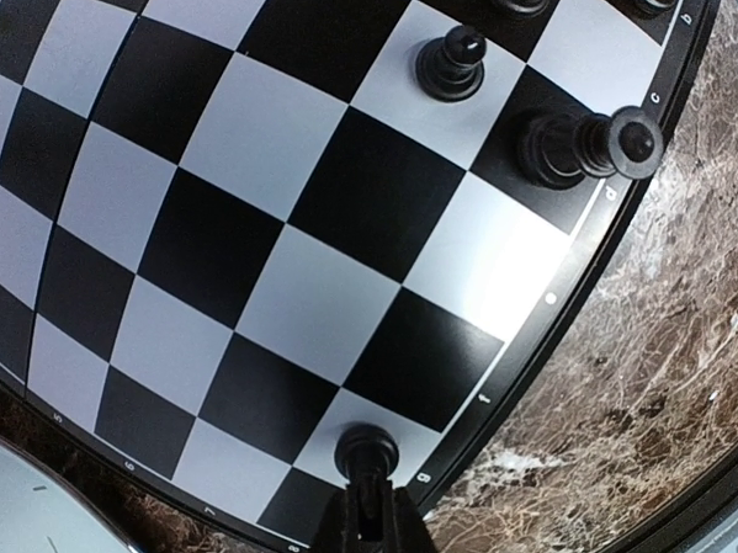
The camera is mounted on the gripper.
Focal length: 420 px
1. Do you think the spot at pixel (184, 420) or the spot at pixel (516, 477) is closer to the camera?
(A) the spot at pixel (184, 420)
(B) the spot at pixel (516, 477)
(A)
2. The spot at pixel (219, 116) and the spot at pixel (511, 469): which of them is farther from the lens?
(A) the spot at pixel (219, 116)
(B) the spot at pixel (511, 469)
(B)
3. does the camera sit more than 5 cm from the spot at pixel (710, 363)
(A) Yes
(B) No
(A)
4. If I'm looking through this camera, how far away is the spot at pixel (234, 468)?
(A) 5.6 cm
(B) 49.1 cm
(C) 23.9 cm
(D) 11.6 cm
(D)
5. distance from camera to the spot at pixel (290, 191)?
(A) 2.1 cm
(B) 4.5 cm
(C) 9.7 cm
(C)
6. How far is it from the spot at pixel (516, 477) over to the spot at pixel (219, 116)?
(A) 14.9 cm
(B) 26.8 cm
(A)
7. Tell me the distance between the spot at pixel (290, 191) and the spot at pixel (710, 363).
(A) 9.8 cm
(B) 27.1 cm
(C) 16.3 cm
(C)
